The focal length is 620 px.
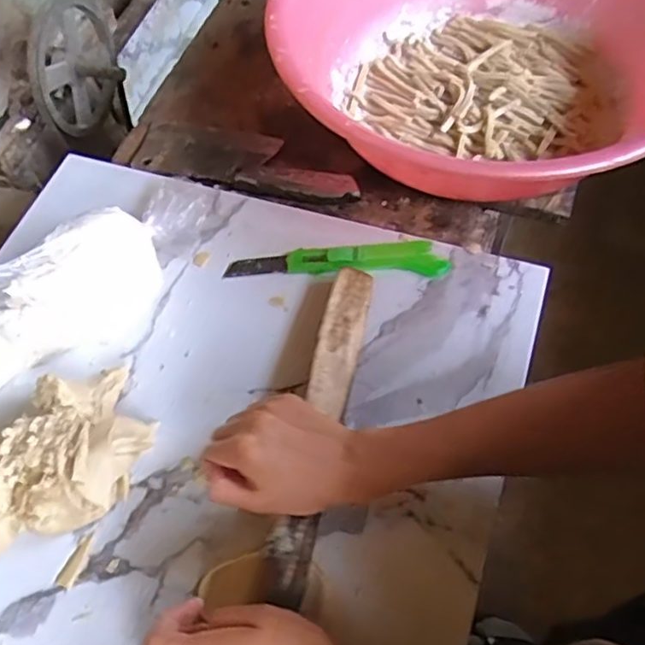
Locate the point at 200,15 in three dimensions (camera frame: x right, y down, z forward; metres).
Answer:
(-0.418, -1.048, 2.126)

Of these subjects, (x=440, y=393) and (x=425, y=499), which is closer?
(x=425, y=499)

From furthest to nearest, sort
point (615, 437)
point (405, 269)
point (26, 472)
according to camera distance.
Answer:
point (405, 269) → point (26, 472) → point (615, 437)

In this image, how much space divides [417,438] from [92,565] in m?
0.252

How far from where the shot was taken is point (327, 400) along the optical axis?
46.6 cm

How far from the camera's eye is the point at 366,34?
69.5cm

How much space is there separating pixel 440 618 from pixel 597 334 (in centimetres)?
144.8

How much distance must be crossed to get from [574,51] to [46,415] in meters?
0.646

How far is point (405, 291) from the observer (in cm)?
54.0

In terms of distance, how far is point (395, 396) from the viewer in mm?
496

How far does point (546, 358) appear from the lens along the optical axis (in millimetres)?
1641

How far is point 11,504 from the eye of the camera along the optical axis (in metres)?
0.437

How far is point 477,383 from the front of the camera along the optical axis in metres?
0.498

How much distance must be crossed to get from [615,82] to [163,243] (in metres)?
0.494

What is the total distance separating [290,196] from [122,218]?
0.161 meters

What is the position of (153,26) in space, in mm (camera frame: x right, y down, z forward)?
(-498, -872, 1831)

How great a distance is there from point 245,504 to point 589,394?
0.230m

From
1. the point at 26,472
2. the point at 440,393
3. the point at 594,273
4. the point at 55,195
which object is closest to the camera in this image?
the point at 26,472

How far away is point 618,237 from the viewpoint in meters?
1.540

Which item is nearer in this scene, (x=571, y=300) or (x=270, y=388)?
(x=270, y=388)

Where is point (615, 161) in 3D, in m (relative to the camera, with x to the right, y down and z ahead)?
(0.219, -0.121, 0.466)

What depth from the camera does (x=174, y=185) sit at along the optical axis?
1.985 feet

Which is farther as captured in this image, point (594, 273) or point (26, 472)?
point (594, 273)
